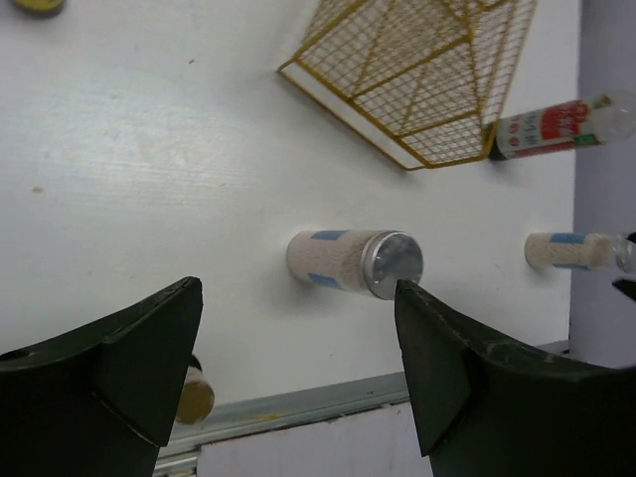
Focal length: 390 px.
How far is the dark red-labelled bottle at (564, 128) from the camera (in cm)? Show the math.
True span ≈ 5.9 cm
Edges: (561, 104), (568, 149)
Span in pixels = √((568 - 561)² + (149 - 104)²) = 46 px
Distance from the camera = focal length · true span / span in pixels = 390 · 5.9 / 46 = 50.0 cm
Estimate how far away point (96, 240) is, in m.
0.34
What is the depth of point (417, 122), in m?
0.53
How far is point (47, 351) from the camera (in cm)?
7.8
